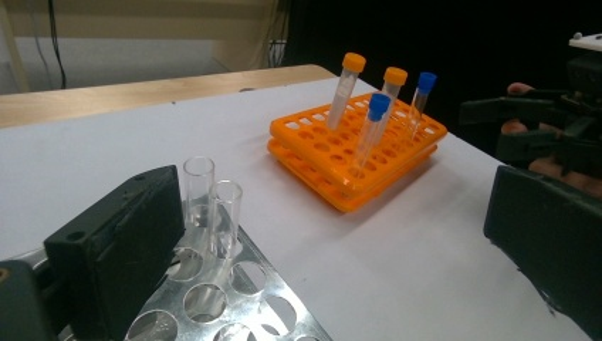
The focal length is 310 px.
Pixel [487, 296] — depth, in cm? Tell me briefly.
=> Approximately 28.0 centimetres.
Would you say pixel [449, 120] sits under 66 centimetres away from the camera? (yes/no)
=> No
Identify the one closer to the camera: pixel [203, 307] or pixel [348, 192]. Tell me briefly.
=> Should be pixel [203, 307].
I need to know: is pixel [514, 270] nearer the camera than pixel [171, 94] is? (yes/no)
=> Yes
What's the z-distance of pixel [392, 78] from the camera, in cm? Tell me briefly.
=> It's roughly 30.0 centimetres from the lens.
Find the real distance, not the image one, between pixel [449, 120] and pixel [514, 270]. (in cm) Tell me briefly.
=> I'd say 86.8 centimetres.
